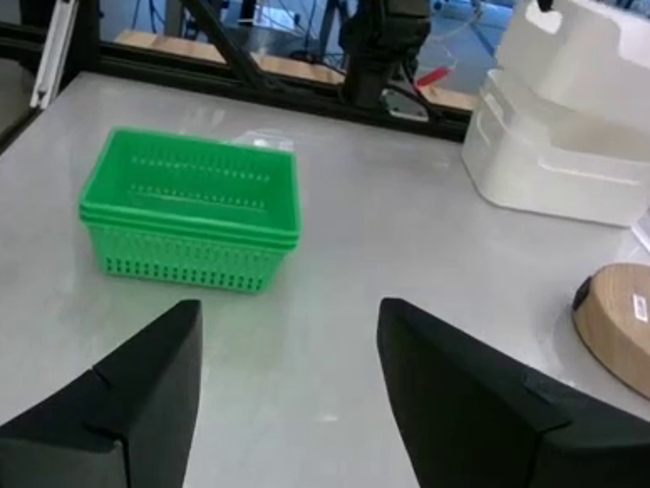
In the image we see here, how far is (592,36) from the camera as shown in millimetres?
502

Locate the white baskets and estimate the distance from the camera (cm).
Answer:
[578,121], 57.2 cm

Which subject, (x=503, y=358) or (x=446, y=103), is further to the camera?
(x=446, y=103)

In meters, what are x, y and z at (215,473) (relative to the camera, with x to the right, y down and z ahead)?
(-0.061, 0.126, 0.295)

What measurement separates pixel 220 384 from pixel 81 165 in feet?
0.92

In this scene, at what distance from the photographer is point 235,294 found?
0.41 meters

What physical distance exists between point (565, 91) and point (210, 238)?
37.1 cm

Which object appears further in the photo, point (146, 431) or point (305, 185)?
point (305, 185)

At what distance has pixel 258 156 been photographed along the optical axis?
0.45 m

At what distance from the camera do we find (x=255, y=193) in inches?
18.42

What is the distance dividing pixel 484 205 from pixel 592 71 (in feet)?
0.53

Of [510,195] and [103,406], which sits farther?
[510,195]

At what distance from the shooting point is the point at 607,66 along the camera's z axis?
1.693ft

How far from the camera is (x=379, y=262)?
0.48 meters

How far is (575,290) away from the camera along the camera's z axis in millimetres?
519

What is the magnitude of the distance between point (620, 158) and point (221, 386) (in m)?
0.47

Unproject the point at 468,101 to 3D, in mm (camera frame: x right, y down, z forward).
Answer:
(198, -200, 796)

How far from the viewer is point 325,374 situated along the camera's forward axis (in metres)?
0.37
